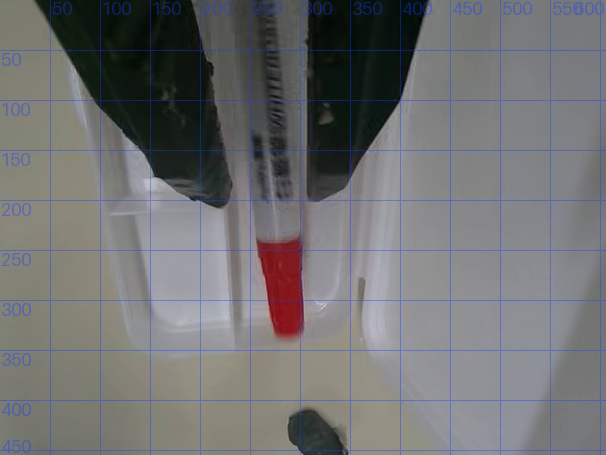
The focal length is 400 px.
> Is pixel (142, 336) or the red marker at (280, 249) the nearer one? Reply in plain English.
The red marker at (280, 249) is closer to the camera.
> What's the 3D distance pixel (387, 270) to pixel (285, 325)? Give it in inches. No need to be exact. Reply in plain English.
I'd say 2 in.
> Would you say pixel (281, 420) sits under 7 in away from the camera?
No
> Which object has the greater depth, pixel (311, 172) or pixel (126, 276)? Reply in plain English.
Pixel (126, 276).
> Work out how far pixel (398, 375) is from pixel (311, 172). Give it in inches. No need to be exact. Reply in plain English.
Close to 5 in.
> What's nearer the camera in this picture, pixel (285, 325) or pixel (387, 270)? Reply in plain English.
That's pixel (285, 325).
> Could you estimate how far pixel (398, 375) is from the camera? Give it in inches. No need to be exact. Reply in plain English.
Somewhere near 7 in.
